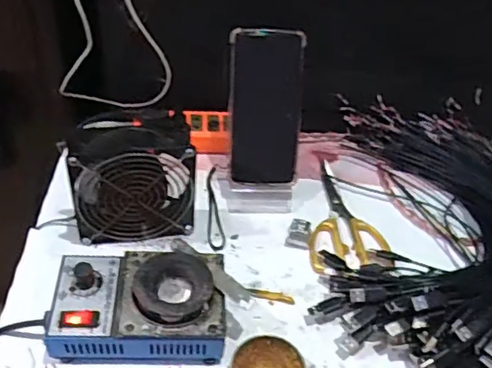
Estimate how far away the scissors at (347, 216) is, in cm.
63.2
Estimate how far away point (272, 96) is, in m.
0.602
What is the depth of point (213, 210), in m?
0.621
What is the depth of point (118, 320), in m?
0.461
